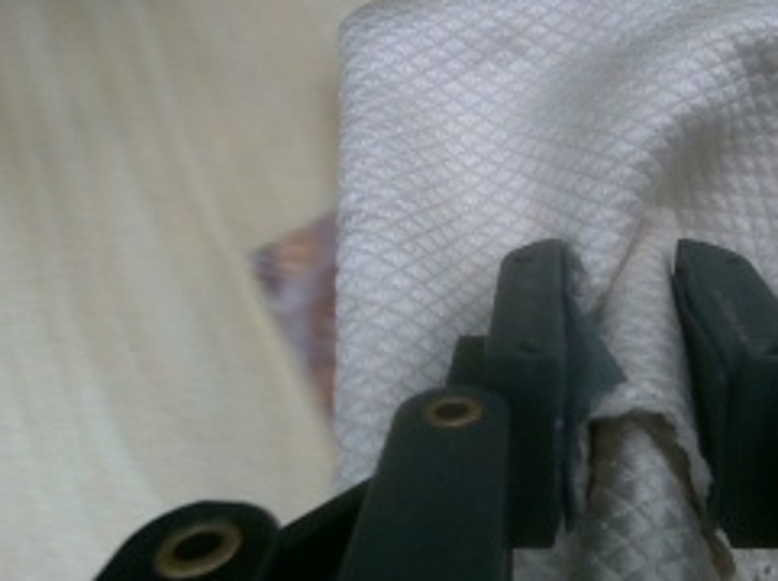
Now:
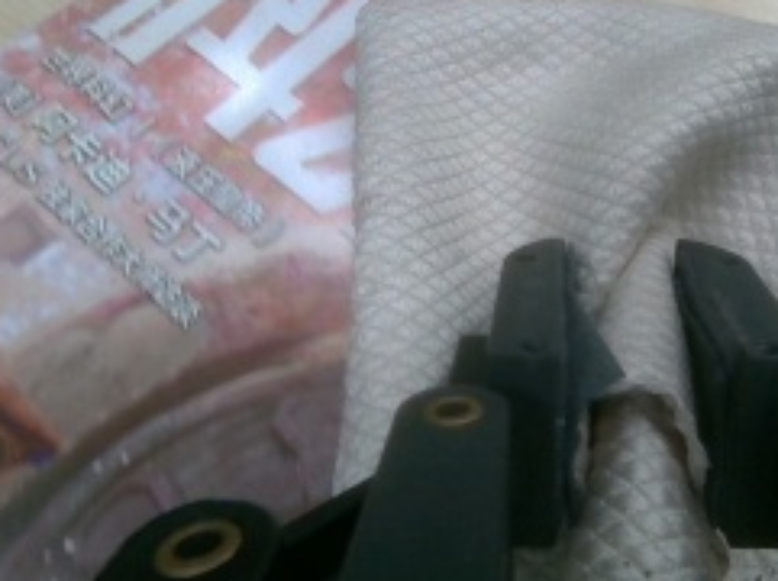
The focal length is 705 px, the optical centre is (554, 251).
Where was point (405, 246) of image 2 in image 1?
moved
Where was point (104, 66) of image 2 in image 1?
out of view
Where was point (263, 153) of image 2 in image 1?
out of view
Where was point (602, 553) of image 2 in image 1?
moved
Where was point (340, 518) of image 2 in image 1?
on the gripper
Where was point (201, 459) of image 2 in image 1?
out of view
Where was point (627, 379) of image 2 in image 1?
moved
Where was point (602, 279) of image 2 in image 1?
moved
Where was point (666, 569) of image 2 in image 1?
moved
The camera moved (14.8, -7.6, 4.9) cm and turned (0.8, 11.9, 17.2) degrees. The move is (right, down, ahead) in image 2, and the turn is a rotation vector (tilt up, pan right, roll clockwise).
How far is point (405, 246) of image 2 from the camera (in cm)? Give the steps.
Match in image 1: it moved, so can't triangulate
Estimated depth ≈ 9.3 cm
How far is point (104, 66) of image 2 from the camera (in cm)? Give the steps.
Match in image 1: out of view, so can't triangulate
Estimated depth ≈ 12.7 cm
